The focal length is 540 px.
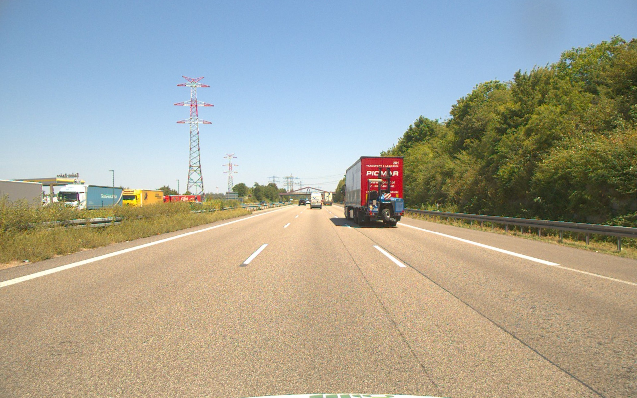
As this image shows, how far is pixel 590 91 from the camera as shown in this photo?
35.9m

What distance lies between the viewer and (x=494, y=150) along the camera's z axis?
4115cm

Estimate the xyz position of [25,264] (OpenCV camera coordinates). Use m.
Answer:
(-6.96, 1.53, 12.49)

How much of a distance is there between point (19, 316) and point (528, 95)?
118ft

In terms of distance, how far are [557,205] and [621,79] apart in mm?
9244

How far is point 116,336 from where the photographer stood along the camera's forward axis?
589 cm

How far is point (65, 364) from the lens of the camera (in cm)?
501

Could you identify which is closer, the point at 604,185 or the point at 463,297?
the point at 463,297

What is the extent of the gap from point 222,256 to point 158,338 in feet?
28.9

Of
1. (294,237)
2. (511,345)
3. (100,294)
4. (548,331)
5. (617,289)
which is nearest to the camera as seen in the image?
(511,345)

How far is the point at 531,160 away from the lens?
32.0 metres

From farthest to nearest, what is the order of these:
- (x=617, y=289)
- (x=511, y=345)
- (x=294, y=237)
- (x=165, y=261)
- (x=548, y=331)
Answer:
(x=294, y=237) → (x=165, y=261) → (x=617, y=289) → (x=548, y=331) → (x=511, y=345)

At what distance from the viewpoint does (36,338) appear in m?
5.91

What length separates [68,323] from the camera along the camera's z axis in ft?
21.4

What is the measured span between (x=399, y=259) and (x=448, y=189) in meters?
37.1

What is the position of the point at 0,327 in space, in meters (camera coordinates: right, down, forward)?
(-3.85, 1.50, 6.38)

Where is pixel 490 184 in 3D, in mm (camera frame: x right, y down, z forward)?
(11794, -768, 37899)

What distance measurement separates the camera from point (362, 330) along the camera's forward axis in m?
6.27

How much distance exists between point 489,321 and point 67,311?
5.62 metres

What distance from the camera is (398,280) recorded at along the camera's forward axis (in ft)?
33.8

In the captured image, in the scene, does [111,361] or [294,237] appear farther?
[294,237]

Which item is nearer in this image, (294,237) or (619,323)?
(619,323)

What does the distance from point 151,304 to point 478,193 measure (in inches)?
1391
